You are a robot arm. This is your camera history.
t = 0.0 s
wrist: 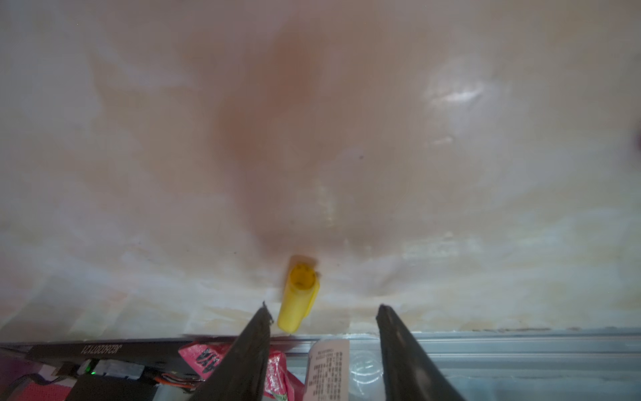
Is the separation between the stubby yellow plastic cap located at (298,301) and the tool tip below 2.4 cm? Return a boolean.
True
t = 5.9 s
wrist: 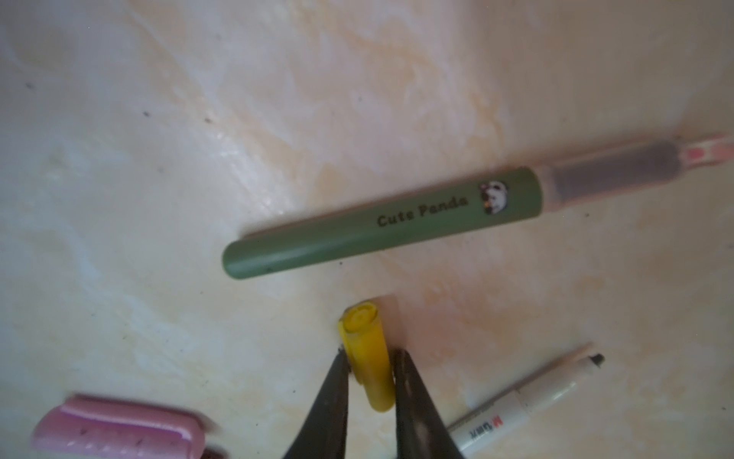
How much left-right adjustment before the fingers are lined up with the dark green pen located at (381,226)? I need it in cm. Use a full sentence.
The lateral move that lines the hand up with the dark green pen located at (381,226) is 0.4 cm right.
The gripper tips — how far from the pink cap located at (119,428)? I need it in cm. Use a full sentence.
From the fingertips, the distance to the pink cap located at (119,428) comes to 10.4 cm.
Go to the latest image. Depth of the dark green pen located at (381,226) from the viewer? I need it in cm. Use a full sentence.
Relative to the camera, the dark green pen located at (381,226) sits at a depth of 6.2 cm.
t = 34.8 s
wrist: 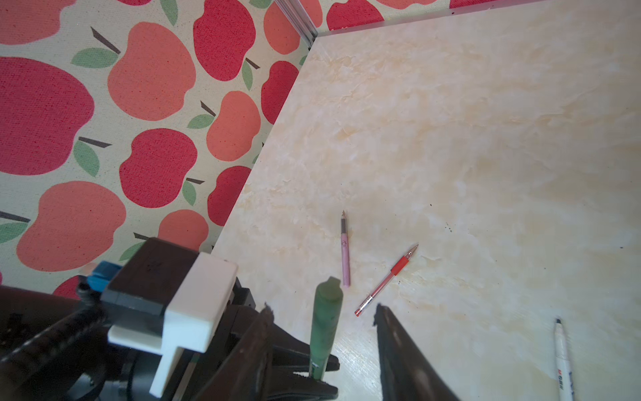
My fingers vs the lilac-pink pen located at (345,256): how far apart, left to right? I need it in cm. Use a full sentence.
The horizontal offset in the image from the tool tip to the lilac-pink pen located at (345,256) is 4.0 cm right.
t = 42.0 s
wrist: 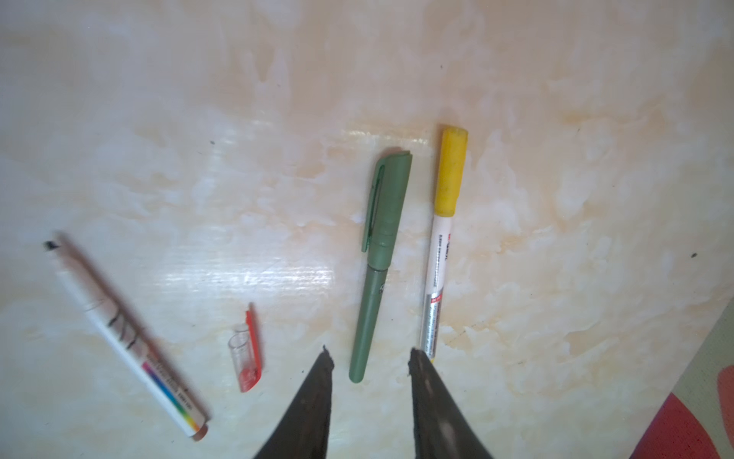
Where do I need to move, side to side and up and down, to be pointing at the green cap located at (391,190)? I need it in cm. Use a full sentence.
Pointing the fingers straight at the green cap located at (391,190) calls for a shift of 1.2 cm right and 4.3 cm up.
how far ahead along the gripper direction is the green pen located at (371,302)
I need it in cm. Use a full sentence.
The fingertips would draw level with the green pen located at (371,302) after a forward move of 4.9 cm.
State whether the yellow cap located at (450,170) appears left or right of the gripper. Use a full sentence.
To grasp the yellow cap located at (450,170), the jaws have to slide right.
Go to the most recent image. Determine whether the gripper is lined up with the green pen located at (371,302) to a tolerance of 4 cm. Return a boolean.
True
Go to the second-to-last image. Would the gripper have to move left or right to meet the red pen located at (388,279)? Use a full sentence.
Relative to my fingers, the red pen located at (388,279) is on my right.
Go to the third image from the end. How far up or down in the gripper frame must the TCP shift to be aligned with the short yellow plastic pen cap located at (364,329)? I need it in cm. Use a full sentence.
The TCP, moving up or down in the tool frame to center on the short yellow plastic pen cap located at (364,329), needs to go 2.5 cm up.
